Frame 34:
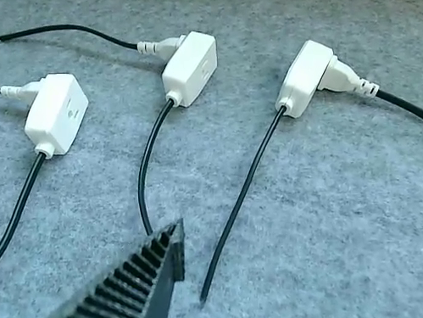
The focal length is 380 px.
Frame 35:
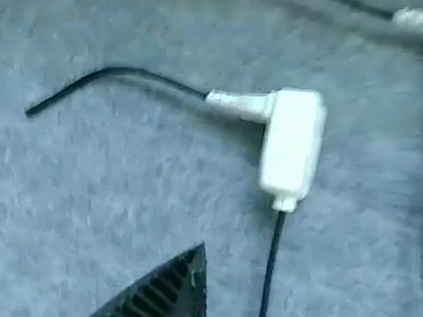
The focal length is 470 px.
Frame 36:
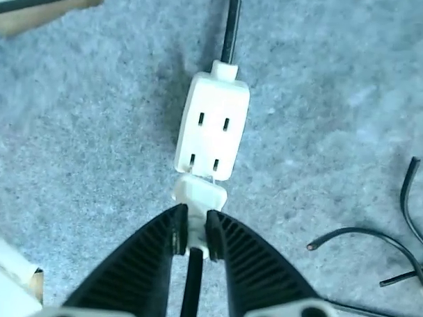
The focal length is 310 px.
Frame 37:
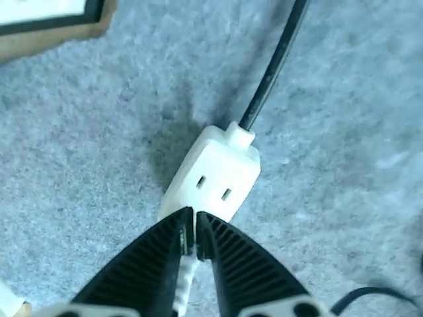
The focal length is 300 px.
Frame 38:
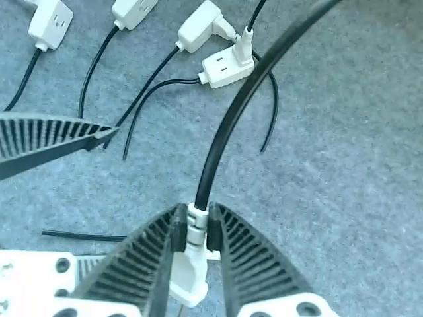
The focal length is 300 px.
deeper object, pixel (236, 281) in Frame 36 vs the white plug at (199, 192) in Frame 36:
The white plug at (199, 192) in Frame 36.
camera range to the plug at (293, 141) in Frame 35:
0.215 m.
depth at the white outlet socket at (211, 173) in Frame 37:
0.125 m.
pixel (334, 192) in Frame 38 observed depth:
0.290 m.
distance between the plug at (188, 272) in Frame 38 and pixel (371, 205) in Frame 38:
0.221 m.
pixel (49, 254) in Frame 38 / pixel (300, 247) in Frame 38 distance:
0.232 m.
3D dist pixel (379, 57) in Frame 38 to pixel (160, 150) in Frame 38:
0.248 m.
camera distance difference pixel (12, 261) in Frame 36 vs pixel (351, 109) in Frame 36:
0.033 m.
